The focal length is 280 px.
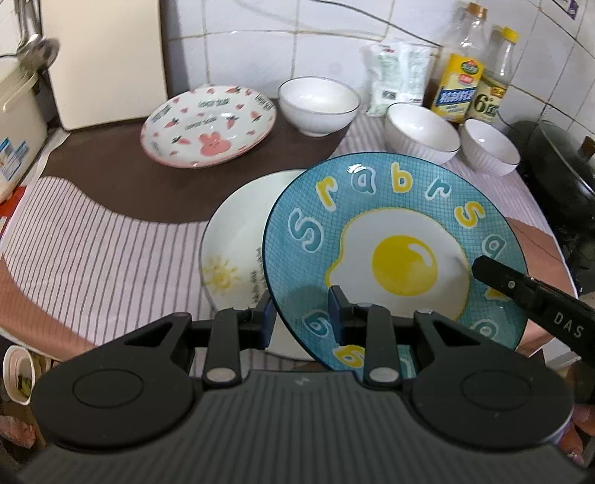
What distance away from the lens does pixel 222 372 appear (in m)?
0.06

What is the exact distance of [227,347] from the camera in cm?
7.4

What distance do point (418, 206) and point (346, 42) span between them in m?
0.34

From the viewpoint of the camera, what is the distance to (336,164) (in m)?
0.23

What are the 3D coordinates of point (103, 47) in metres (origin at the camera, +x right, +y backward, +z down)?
(-0.328, -0.301, -0.308)

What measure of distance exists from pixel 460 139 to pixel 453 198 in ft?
0.88

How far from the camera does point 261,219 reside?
0.30 m

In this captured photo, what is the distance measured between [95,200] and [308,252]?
322 millimetres

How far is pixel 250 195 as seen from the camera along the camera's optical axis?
0.991 feet

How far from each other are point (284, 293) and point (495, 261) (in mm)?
148

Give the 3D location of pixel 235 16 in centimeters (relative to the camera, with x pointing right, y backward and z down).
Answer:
(-10.2, -34.4, -34.6)

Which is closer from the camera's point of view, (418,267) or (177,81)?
(418,267)

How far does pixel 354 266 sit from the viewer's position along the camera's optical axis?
0.20 meters

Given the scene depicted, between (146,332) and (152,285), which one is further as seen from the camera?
(152,285)

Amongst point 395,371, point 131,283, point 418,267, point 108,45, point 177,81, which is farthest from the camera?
point 177,81

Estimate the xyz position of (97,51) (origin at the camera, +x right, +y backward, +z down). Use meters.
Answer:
(-0.344, -0.304, -0.305)

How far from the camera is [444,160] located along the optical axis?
0.35 meters

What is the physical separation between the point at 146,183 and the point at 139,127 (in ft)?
0.50

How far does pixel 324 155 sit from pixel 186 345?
34.8 centimetres

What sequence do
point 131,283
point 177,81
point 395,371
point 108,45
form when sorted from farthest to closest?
1. point 177,81
2. point 108,45
3. point 131,283
4. point 395,371

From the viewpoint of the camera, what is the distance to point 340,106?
0.41 m

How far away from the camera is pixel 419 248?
209 mm

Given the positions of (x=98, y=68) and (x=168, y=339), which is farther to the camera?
(x=98, y=68)
